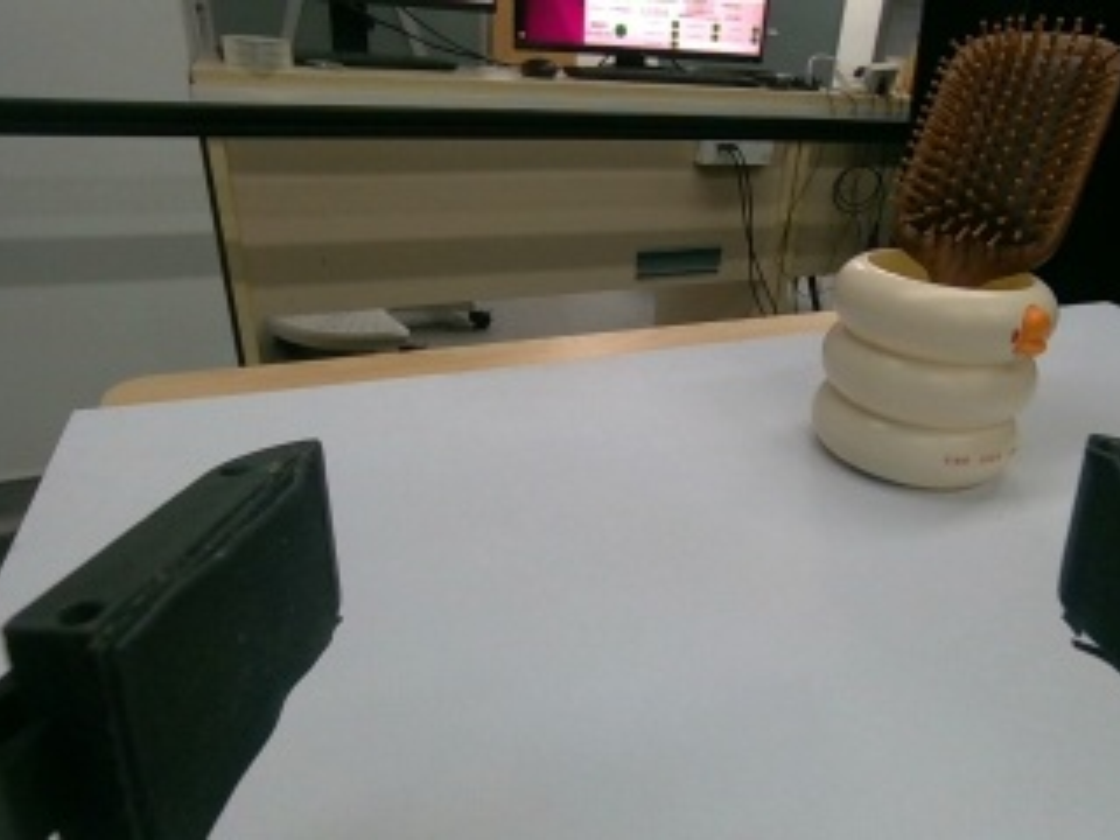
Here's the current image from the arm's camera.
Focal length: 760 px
The camera's distance to the wooden desk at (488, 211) comes out to 147.7 cm.
The cup measures 9.5 cm across.
